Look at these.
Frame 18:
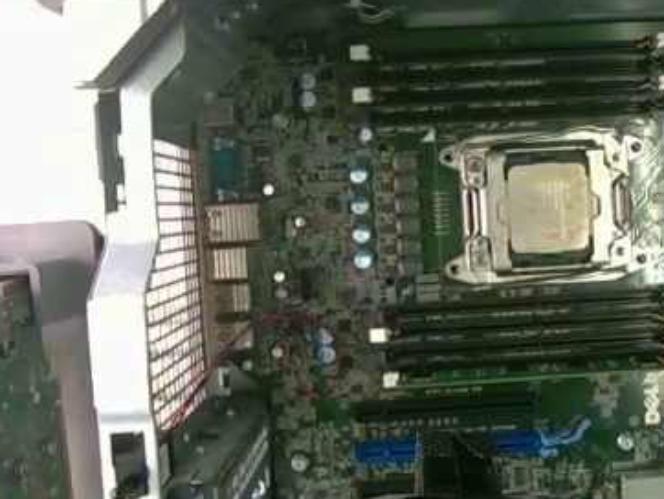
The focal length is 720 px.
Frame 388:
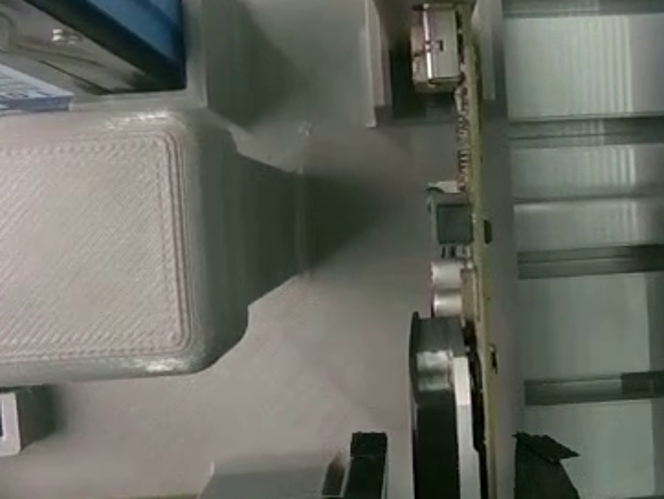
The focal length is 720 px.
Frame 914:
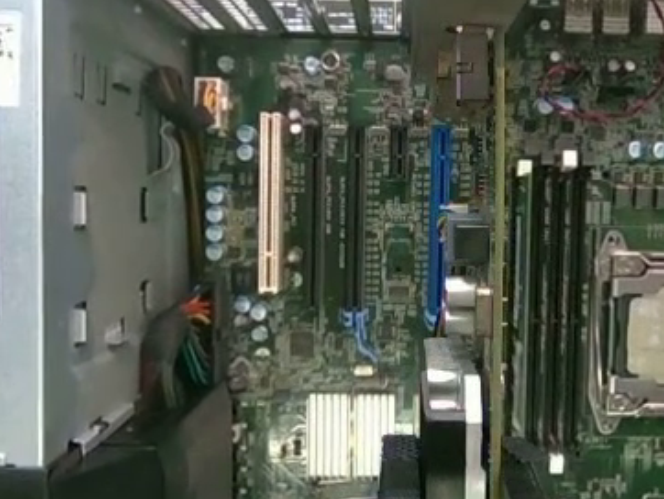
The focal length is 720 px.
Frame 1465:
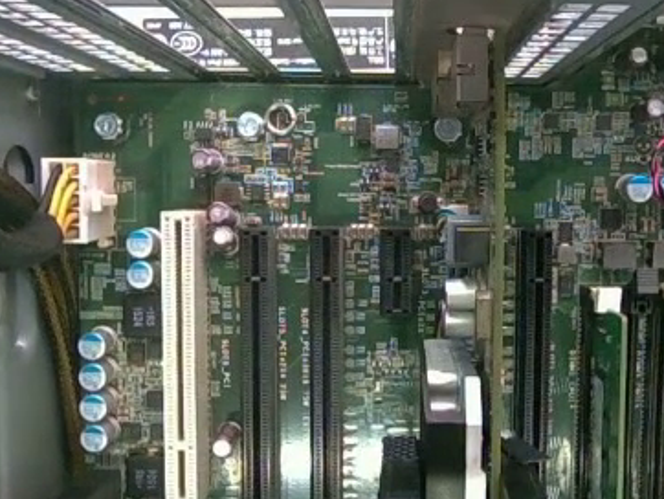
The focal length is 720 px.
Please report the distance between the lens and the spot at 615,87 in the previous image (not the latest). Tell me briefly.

Maybe 34.0cm.

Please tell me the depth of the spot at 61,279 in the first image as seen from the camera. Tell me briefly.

Depth: 37.0cm.

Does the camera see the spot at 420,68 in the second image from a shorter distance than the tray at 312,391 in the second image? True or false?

true

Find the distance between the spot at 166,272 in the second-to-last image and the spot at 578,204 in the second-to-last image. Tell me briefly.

About 19.8cm apart.

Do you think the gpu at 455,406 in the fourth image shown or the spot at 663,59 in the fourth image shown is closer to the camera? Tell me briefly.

The gpu at 455,406 in the fourth image shown is closer to the camera.

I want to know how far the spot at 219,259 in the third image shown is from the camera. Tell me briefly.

It's roughly 36.1cm from the lens.

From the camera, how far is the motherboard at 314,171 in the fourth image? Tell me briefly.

21.7cm.

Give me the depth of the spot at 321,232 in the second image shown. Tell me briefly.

I'd say 21.8cm.

